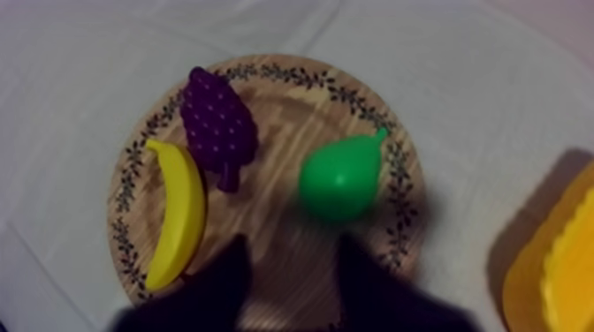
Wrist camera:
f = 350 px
Q: Camera distance of point (466,122)? Use inches. Just the number.
A: 12.5
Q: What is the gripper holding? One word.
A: Nothing
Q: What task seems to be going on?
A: The gripper seems to be picking up or placing toy fruit.
Q: Along the viewing direction, how far away is the wooden board seen at (264,106)? Use inches. Just the number.
A: 13.0
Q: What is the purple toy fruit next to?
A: The yellow banana
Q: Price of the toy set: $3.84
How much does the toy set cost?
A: The toy set costs $3.84.
